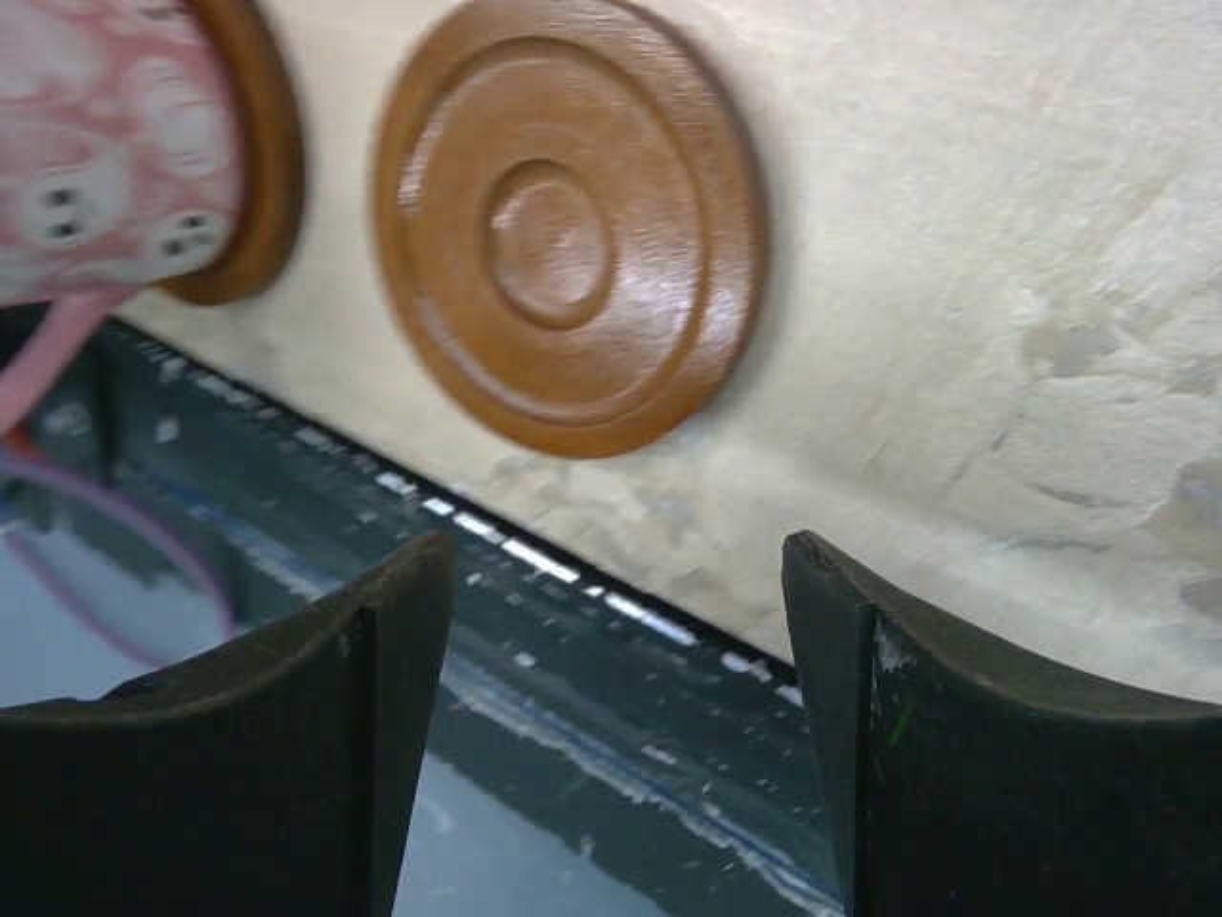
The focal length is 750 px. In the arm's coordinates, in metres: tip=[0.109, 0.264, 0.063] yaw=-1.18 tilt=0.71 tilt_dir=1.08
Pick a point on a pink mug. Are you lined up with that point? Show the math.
Pink mug: pixel (121, 142)
Where the gripper would land if it went straight down: (719, 465)
Error right in the image ≈ -0.137 m
Error up in the image ≈ 0.079 m
Image right, in the arm's axes = (cos(yaw), sin(yaw)) = (cos(-1.18), sin(-1.18)) = (0.381, -0.925)
Image up, in the arm's axes = (-sin(yaw), cos(yaw)) = (0.925, 0.381)
Move = error right × image right + error up × image up = -0.137 × (0.381, -0.925) + 0.079 × (0.925, 0.381) = (0.021, 0.157) m
New position = tip + move = (0.109, 0.264) + (0.021, 0.157) = (0.130, 0.421) m
Length of the move = √(0.021² + 0.157²) = 0.158 m
Lined up (within 0.02 m)? 0.158 ≥ 0.02, so no
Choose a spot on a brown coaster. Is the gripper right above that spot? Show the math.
Brown coaster: pixel (569, 211)
Where the gripper would land if it went straight down: (719, 465)
Error right in the image ≈ -0.035 m
Error up in the image ≈ 0.062 m
Image right, in the arm's axes = (cos(yaw), sin(yaw)) = (cos(-1.18), sin(-1.18)) = (0.381, -0.925)
Image up, in the arm's axes = (-sin(yaw), cos(yaw)) = (0.925, 0.381)
Move = error right × image right + error up × image up = -0.035 × (0.381, -0.925) + 0.062 × (0.925, 0.381) = (0.044, 0.056) m
New position = tip + move = (0.109, 0.264) + (0.044, 0.056) = (0.153, 0.320) m
Length of the move = √(0.044² + 0.056²) = 0.071 m
Lined up (within 0.02 m)? 0.071 ≥ 0.02, so no
